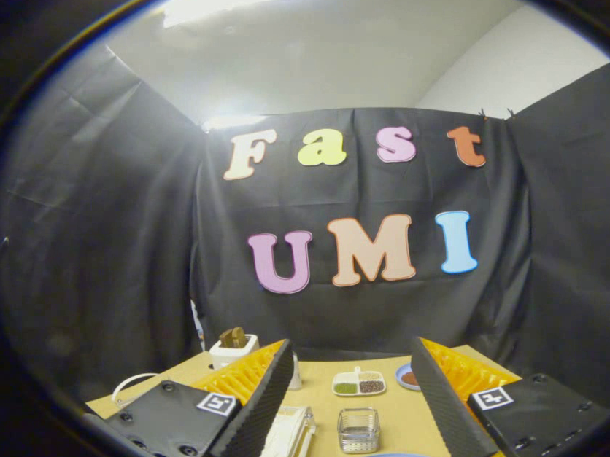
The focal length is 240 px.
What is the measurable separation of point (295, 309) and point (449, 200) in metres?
0.922

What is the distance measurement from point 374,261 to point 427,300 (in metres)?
0.308

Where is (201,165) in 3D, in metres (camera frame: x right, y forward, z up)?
(-0.644, 1.315, 0.440)

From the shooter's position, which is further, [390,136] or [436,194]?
[390,136]

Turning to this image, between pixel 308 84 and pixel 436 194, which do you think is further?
pixel 308 84

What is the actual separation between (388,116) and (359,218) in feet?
2.354

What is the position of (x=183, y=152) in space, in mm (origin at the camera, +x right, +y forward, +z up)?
(-746, 1232, 525)

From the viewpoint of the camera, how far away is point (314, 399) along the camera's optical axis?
516 millimetres

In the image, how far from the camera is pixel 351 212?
3.453 feet

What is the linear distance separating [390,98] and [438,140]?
175.6 centimetres

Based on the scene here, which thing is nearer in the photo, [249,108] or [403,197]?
[403,197]

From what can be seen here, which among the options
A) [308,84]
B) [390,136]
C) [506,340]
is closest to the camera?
[506,340]

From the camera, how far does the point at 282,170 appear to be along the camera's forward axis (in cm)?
118.4

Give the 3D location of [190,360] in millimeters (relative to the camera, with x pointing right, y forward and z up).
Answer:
(-546, 806, -628)

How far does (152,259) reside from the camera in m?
0.976

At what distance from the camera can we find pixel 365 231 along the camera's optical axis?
1.016 metres

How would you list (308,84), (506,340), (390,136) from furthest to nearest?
(308,84), (390,136), (506,340)

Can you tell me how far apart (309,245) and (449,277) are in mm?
643

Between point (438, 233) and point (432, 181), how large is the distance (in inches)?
11.64

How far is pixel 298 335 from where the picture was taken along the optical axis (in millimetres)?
975

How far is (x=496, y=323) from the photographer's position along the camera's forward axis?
0.740 metres

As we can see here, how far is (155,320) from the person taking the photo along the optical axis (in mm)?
884

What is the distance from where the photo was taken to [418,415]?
34.3 centimetres
